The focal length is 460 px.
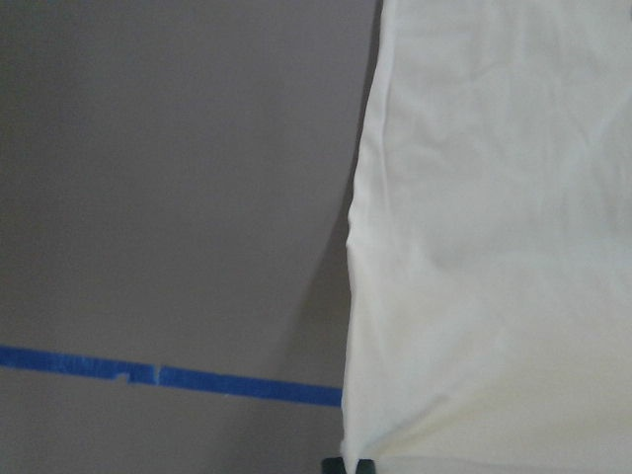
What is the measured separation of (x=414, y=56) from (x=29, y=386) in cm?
25.1

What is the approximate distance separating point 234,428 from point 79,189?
14.1 centimetres

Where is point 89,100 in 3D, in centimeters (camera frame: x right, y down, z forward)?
(-10.6, -6.5, 21.4)

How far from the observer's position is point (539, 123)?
24.0 cm

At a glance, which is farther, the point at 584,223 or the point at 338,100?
the point at 584,223

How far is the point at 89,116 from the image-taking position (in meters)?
0.215

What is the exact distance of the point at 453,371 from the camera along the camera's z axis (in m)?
0.223

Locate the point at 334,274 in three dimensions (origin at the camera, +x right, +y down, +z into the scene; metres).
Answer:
(0.009, 0.017, 0.231)

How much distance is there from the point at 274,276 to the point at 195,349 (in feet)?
0.177

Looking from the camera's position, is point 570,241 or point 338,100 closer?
point 338,100

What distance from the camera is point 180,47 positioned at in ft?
0.703

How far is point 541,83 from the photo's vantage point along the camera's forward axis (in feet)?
0.782

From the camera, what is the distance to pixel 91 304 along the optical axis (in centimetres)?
22.4

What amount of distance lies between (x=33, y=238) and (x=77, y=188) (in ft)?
0.106

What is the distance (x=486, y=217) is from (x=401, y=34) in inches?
4.01

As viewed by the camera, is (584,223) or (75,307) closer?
(75,307)

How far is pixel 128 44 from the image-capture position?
21.2cm

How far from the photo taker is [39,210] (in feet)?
0.715

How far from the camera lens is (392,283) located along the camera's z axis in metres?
0.231

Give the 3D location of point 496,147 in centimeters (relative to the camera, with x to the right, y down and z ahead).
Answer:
(9.4, -4.8, 24.0)

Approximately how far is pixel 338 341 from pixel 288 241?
5.7 cm
